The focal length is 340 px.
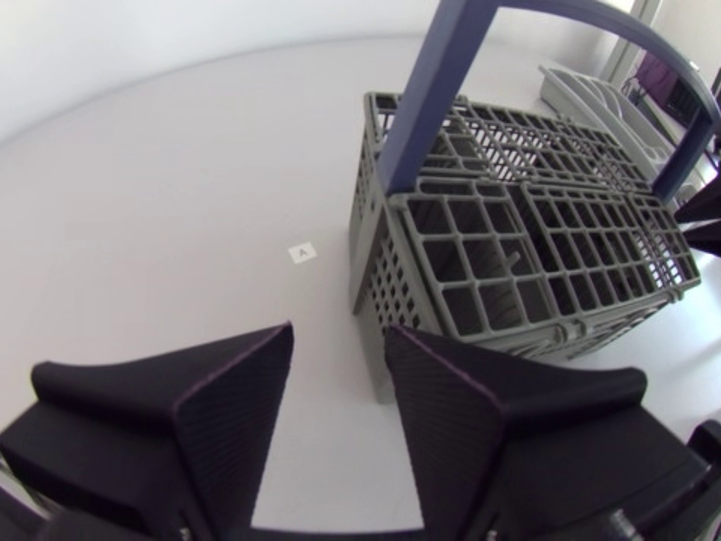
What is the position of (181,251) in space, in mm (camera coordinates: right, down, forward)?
(-138, -13, 237)

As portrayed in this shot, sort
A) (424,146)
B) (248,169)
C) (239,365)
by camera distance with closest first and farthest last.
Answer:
(239,365)
(424,146)
(248,169)

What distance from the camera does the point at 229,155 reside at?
29.7cm

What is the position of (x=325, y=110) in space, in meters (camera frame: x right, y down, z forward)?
(-0.039, -0.182, 0.356)

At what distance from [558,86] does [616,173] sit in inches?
14.60

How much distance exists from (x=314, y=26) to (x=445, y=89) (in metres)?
0.51

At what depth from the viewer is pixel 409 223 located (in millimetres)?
128

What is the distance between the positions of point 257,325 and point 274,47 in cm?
45.5

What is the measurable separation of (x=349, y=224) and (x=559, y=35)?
1.04 metres

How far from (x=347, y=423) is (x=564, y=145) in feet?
0.75

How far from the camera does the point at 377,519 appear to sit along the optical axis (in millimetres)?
164

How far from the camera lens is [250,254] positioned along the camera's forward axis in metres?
0.24

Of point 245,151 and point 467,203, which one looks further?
point 245,151

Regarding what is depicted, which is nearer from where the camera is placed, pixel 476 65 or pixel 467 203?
pixel 467 203

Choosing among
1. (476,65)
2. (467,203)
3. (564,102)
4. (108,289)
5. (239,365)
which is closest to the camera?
(239,365)

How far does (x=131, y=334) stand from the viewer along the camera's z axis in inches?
7.73

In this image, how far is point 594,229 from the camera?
145 mm

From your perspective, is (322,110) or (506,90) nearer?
(322,110)

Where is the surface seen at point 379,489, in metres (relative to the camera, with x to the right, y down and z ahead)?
(0.013, 0.132, 0.175)

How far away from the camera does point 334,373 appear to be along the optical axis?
0.21 metres

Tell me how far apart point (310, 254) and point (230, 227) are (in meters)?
0.07

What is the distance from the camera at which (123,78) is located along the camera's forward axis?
349 millimetres

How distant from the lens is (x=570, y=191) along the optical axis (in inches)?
6.21
